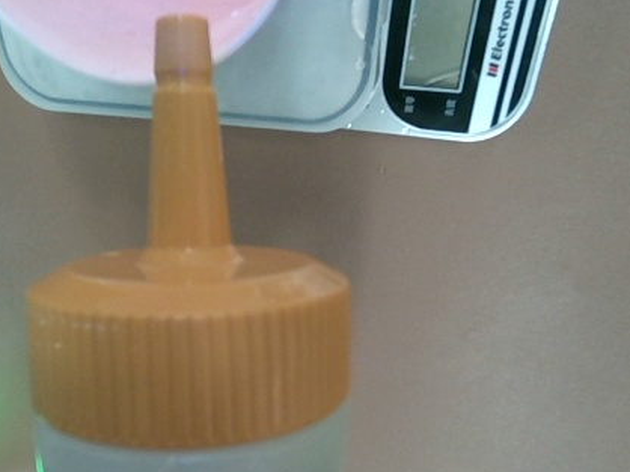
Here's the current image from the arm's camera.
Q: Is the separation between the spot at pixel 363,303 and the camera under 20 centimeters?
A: no
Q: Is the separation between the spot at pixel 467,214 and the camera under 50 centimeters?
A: yes
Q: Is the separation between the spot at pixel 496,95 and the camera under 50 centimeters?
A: yes
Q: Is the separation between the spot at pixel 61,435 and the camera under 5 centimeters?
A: no
